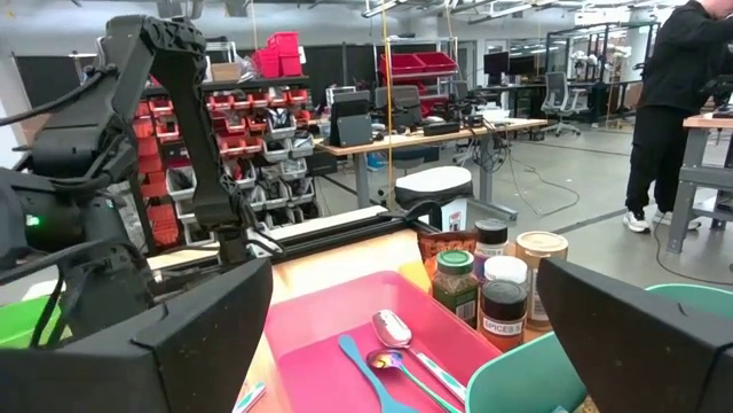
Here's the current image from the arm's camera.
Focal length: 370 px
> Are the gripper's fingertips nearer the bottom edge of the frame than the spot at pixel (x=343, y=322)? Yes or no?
no
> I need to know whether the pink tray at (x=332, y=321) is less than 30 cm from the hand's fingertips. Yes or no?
no
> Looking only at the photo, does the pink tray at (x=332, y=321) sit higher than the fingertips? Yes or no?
no
